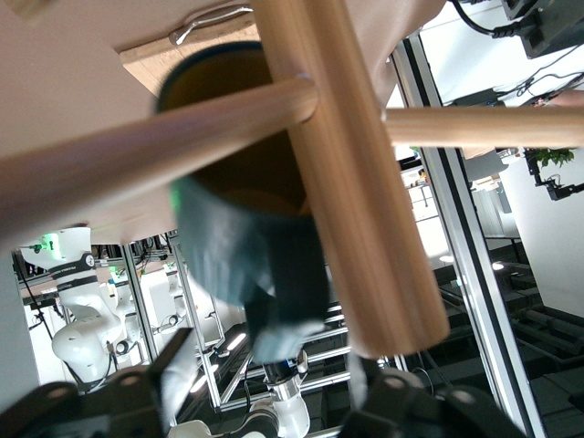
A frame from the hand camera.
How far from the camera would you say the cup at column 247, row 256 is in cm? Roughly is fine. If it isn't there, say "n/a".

12 cm

